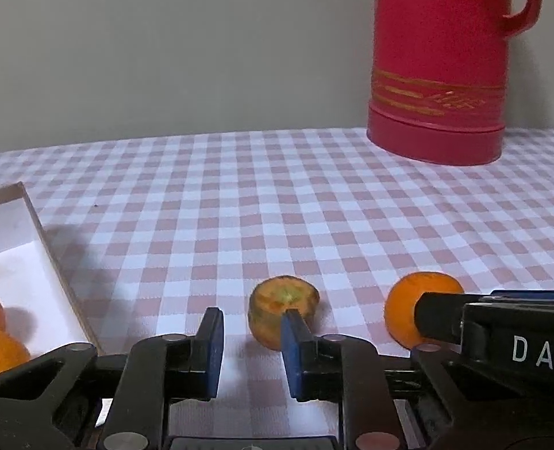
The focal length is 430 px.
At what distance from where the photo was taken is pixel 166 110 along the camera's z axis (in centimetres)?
48.5

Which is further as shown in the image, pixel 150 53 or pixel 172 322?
pixel 150 53

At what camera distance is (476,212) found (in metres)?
0.30

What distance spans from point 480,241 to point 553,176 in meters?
0.18

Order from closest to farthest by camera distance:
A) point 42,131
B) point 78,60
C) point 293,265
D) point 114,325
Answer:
point 114,325 → point 293,265 → point 78,60 → point 42,131

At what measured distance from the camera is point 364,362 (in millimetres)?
92

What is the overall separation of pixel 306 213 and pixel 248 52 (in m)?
0.25

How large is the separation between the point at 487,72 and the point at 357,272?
0.812 ft

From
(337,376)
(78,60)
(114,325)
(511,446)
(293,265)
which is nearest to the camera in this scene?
(511,446)

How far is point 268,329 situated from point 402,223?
150mm

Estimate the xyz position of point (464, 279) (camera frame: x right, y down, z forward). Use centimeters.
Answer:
(11.1, 3.2, 23.6)

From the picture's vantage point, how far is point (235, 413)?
0.525 feet

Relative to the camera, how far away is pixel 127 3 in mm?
420

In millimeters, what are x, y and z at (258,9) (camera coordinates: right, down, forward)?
(-19, -241, 440)

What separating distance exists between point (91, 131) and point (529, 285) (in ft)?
1.59

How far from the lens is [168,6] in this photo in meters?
0.43

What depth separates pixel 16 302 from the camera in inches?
8.26

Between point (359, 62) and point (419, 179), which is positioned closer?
point (419, 179)

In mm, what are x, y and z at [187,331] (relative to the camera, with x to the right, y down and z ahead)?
(-43, 52, 201)

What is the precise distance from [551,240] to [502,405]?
0.837 feet

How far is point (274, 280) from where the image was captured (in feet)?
0.66

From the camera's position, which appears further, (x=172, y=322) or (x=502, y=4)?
(x=502, y=4)

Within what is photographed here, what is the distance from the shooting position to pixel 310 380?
0.10 meters
